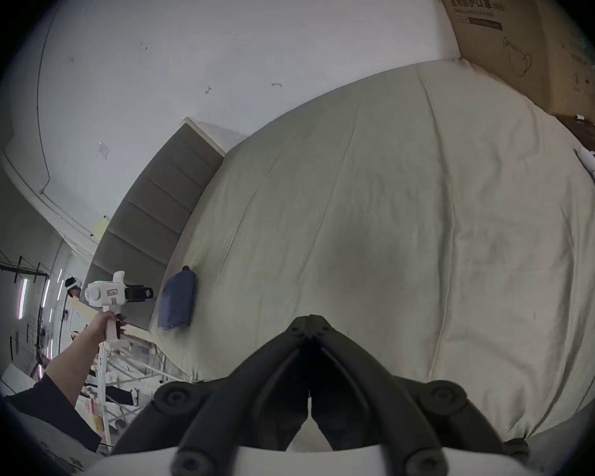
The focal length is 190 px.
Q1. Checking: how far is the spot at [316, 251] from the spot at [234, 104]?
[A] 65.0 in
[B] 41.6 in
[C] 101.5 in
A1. B

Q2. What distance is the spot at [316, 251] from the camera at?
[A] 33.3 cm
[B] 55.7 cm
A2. A

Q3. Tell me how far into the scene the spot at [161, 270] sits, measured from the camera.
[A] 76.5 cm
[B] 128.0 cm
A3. A

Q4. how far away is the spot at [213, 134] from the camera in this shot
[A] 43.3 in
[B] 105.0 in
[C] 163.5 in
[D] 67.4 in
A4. A

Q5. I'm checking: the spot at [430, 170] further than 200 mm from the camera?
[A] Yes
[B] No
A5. A

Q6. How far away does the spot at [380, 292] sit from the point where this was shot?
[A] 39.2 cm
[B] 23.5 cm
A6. B

